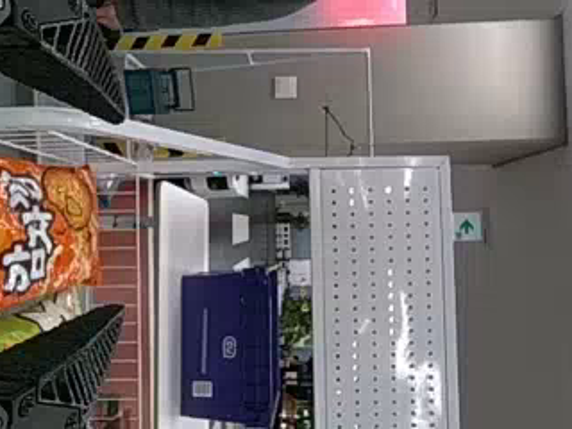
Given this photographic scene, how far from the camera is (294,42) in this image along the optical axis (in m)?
2.23

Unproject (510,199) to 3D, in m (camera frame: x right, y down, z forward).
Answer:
(1.547, -0.106, 2.697)

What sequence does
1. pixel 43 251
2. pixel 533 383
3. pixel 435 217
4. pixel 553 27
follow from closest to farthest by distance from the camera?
pixel 43 251
pixel 435 217
pixel 553 27
pixel 533 383

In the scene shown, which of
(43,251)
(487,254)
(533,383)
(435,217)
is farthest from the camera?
(487,254)

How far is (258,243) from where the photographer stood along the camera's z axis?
6.87 metres

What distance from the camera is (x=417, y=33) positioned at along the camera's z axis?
85.56 inches

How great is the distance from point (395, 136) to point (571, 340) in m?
1.44

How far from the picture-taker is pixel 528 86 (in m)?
2.12

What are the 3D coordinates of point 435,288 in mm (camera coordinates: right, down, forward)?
(201, 100, 527)

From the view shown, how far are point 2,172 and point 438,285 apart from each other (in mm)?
523

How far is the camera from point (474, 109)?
2140 millimetres

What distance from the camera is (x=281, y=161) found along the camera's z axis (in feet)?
1.66

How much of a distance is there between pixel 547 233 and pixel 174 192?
2.16m

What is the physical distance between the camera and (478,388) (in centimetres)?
314.9

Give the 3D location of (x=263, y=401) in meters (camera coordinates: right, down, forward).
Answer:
(-0.077, 0.638, 1.318)

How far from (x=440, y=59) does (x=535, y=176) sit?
95.6 cm

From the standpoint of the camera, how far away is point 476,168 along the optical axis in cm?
304.1

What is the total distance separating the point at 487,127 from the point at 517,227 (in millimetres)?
870

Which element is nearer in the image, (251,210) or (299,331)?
(251,210)

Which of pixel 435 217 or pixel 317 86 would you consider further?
pixel 317 86

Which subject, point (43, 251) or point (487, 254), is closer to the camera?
point (43, 251)

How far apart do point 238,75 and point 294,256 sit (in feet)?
20.96

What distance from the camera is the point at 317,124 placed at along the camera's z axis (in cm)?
220.6
